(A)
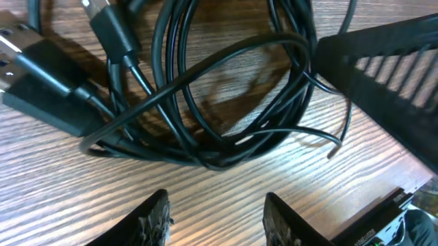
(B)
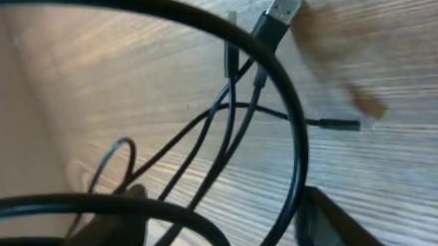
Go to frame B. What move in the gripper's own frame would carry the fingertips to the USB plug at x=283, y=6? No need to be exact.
Right by 3cm, up by 3cm, forward by 11cm.
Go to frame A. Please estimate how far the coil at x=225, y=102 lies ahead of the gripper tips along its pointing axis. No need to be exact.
Around 5cm.
